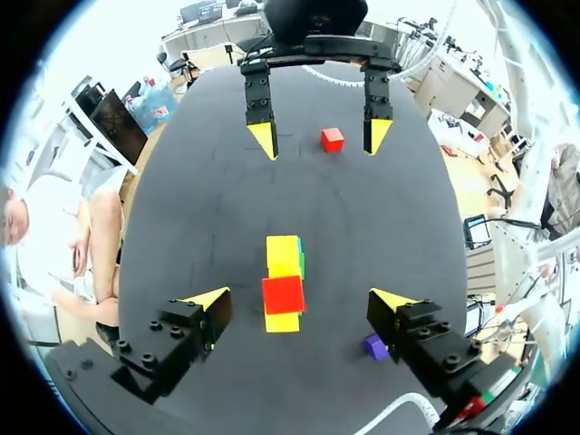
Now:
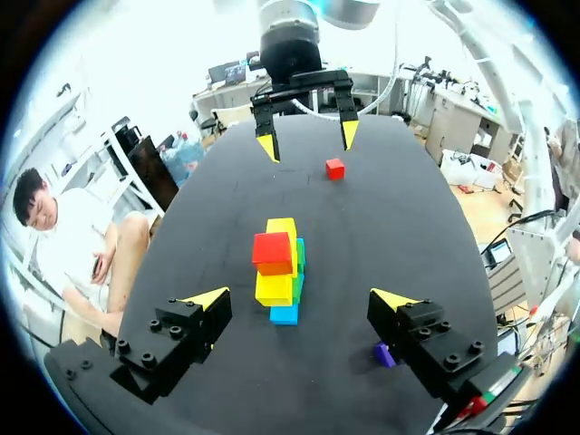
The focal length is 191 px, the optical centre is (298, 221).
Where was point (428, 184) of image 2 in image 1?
[427, 168]
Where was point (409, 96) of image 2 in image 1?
[403, 48]
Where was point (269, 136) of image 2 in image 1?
[267, 125]
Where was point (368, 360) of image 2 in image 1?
[358, 351]
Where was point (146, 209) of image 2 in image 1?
[115, 166]
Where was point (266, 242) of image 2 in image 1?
[279, 286]
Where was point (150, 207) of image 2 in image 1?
[119, 164]
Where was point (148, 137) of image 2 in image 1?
[112, 90]
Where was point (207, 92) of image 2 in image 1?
[177, 33]
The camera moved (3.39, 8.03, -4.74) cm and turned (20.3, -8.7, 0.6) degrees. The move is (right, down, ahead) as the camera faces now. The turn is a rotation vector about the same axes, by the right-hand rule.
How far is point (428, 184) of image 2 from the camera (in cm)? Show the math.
Match in image 1: (427, 168)
Lens distortion: too large to triangulate
Depth by eye ≈ 35.5 cm
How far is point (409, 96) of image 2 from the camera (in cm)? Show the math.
Match in image 1: (403, 48)
Lens distortion: too large to triangulate
Depth by eye ≈ 183.1 cm
